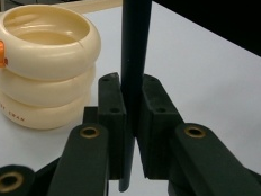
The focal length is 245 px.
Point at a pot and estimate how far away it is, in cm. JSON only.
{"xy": [44, 67], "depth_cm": 19.7}
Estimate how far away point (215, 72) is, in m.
0.406
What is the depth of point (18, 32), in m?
0.251
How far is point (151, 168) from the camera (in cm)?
8.3
